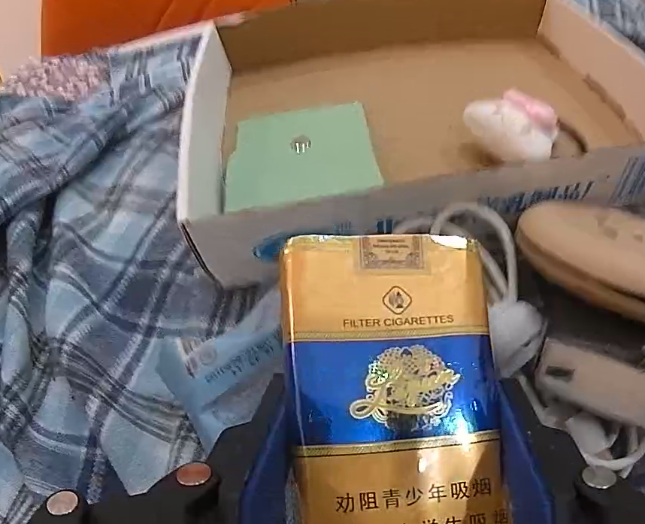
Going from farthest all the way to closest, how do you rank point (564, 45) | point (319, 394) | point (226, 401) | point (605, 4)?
point (605, 4) > point (564, 45) > point (226, 401) > point (319, 394)

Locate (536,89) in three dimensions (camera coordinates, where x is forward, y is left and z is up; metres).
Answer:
(0.249, -0.129, 0.109)

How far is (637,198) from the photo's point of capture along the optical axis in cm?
17.7

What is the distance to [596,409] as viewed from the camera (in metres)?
0.11

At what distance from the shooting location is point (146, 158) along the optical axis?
251 mm

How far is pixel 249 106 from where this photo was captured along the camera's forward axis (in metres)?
0.26

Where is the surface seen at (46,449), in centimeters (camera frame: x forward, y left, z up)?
(14.0, 10.6, -6.8)

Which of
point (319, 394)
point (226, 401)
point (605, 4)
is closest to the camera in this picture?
point (319, 394)

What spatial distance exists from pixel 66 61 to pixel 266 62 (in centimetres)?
19.7

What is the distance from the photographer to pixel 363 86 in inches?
10.38

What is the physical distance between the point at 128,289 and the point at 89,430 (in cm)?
6.6

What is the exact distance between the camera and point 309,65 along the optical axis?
28.6 cm

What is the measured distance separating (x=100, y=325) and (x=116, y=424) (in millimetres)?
50

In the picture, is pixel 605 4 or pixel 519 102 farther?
pixel 605 4

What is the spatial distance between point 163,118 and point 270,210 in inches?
6.54

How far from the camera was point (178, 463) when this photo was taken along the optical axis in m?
0.13

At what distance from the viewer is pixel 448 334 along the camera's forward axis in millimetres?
110

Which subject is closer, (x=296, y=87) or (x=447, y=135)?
(x=447, y=135)

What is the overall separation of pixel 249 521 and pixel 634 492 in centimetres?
7.0

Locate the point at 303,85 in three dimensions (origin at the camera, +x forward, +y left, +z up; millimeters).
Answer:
(271, 14, 109)

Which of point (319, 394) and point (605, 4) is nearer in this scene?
point (319, 394)

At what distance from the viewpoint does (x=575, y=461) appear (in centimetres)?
7.4
